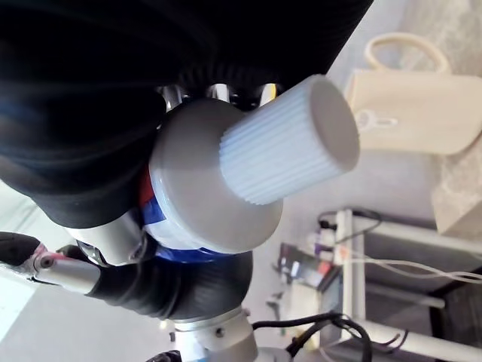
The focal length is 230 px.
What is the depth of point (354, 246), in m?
0.841
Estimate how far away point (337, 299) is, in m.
0.806
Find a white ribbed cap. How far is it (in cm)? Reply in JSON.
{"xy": [290, 140], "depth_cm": 6.8}
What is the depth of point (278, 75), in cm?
7.6
